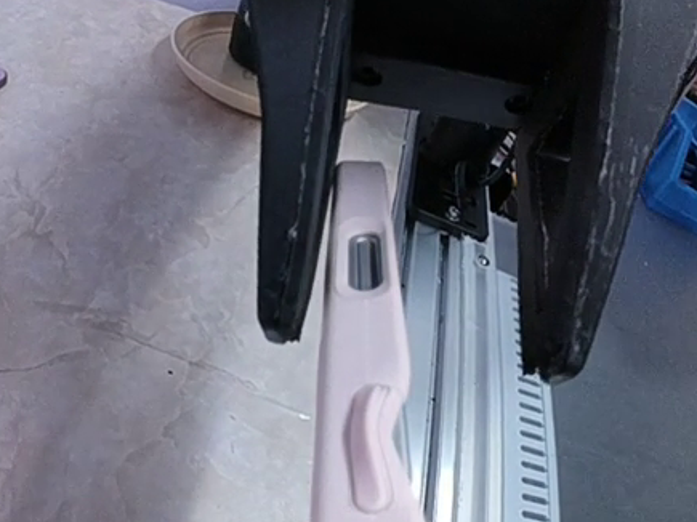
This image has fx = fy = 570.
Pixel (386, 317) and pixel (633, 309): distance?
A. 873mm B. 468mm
B
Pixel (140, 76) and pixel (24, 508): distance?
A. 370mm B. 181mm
A
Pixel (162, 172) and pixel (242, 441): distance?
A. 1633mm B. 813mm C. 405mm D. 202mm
D
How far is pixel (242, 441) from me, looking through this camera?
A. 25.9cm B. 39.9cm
A
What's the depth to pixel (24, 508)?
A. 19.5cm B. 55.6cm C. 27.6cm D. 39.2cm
A
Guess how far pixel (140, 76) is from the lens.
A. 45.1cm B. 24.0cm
A
